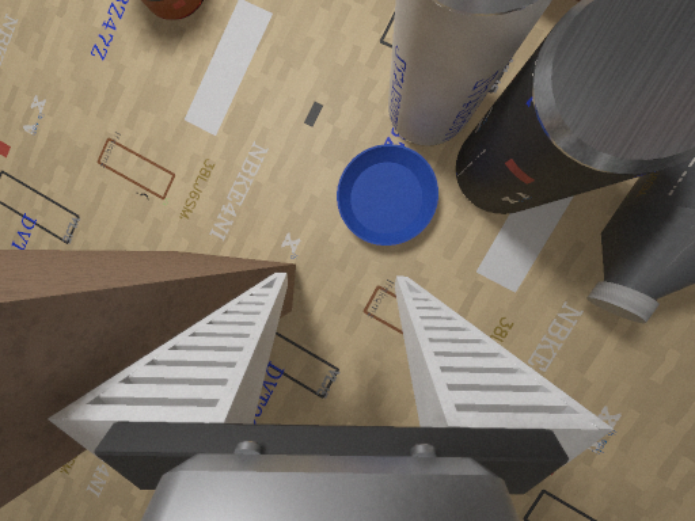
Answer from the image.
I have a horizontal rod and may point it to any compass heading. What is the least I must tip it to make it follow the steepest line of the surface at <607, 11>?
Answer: 0°
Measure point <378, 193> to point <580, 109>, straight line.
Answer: 13 cm
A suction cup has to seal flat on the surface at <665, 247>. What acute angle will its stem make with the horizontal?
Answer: 47°
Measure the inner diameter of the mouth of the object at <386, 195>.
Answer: 8 cm
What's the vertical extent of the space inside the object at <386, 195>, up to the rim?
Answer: 1 cm
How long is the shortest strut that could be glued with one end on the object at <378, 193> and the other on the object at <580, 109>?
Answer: 2 cm
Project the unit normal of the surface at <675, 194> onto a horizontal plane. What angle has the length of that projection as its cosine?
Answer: 36°
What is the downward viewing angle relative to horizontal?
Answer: 83°
